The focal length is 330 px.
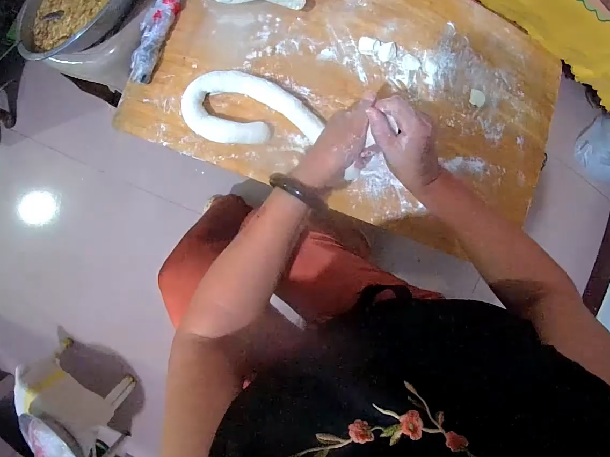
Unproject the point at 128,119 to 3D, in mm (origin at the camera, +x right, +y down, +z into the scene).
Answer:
(-281, -171, 454)

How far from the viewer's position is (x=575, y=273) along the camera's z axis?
1157mm

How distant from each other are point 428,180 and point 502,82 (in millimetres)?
282

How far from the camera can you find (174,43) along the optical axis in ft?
1.454

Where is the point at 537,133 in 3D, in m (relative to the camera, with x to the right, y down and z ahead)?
(0.401, -0.170, 0.458)

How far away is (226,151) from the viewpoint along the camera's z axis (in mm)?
467

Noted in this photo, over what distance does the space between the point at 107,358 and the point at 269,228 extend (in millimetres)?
952

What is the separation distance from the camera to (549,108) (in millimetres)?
450

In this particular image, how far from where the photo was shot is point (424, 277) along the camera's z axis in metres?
0.877

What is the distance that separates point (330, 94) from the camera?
453 millimetres

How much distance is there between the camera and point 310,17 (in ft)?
1.440

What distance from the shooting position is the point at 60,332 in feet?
3.040

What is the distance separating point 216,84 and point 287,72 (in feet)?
0.343

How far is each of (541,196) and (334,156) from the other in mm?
1055

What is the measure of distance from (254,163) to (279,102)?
9.5cm

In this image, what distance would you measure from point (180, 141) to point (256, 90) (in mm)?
137

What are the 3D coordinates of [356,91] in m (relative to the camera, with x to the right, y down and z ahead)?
(0.072, -0.200, 0.452)

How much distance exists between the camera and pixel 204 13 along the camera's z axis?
438mm
